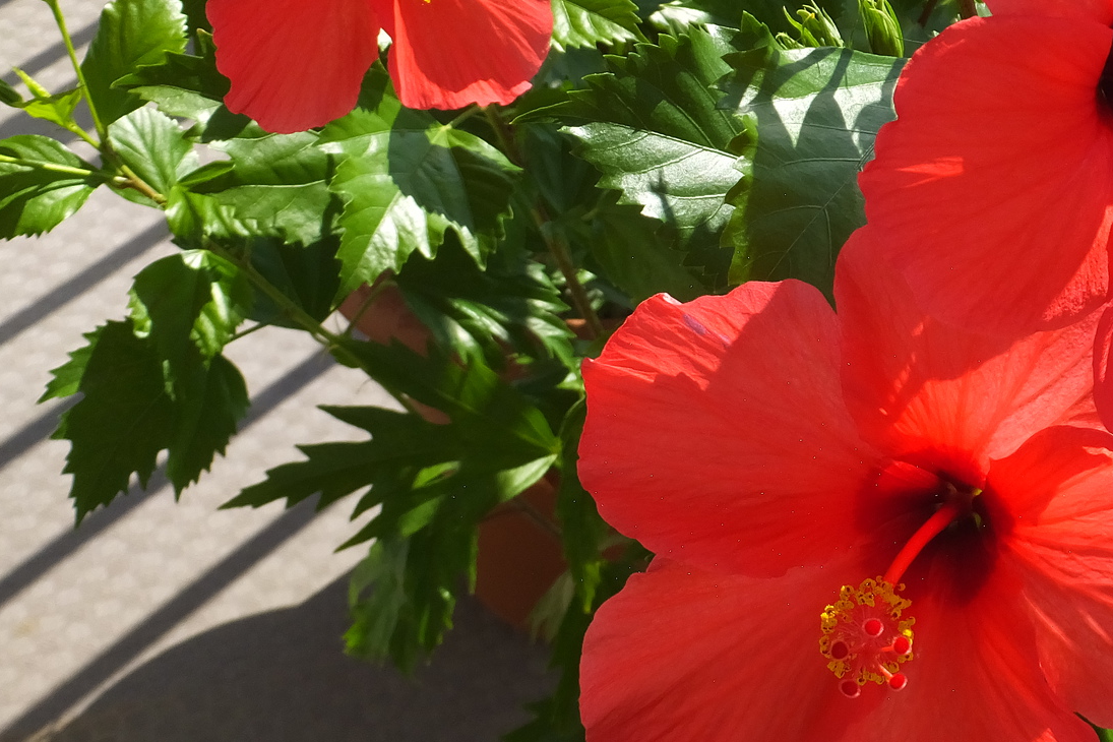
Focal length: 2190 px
Of point <876, 651> and point <483, 158>, the camera is closer to point <876, 651>.
Seen from the camera, the serrated green leaf seen at <806, 159> lies at a depth of 432 millimetres.
Point <756, 376> sits 393 millimetres from the camera.
The range from the camera to point <422, 4> is 524 millimetres.
Straight-line distance, the serrated green leaf seen at <806, 159> to point <876, 651>: 98 millimetres.
A straight line from point <483, 158> to point <756, 376> would be 259 millimetres long.
